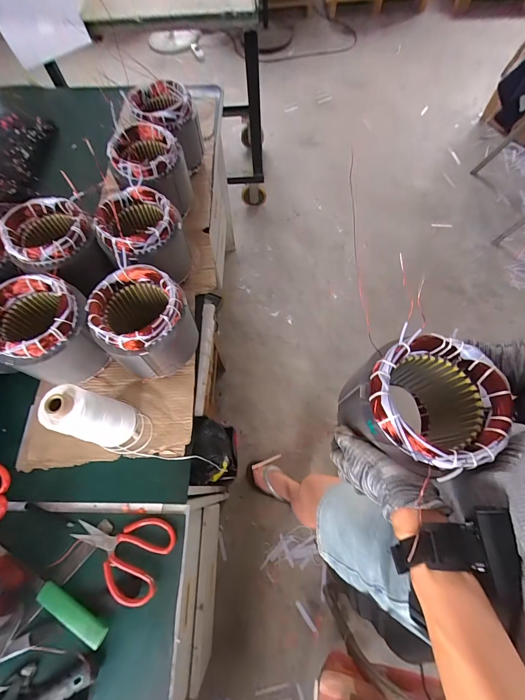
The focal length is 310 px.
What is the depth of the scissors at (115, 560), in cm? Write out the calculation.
Edges: (72, 536), (176, 536)
Physical size across the line of sight ~ 16.0 cm
Size in the image = 176 - 72 = 104 px
Depth = focal length * physical size / size in the image = 310 * 16.0 / 104 = 47.7 cm
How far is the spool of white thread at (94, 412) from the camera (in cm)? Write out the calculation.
Edges: (41, 400), (136, 432)
Physical size across the line of sight ~ 15.6 cm
Size in the image = sqrt((136 - 41)**2 + (432 - 400)**2) = 100 px
Depth = focal length * physical size / size in the image = 310 * 15.6 / 100 = 48.4 cm
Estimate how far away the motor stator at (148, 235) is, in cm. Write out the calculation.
Edges: (96, 235), (185, 235)
Physical size across the line of sight ~ 17.2 cm
Size in the image = 185 - 96 = 89 px
Depth = focal length * physical size / size in the image = 310 * 17.2 / 89 = 59.9 cm
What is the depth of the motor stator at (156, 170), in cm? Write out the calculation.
Edges: (107, 144), (193, 195)
Physical size across the line of sight ~ 21.1 cm
Size in the image = sqrt((193 - 107)**2 + (195 - 144)**2) = 100 px
Depth = focal length * physical size / size in the image = 310 * 21.1 / 100 = 65.4 cm
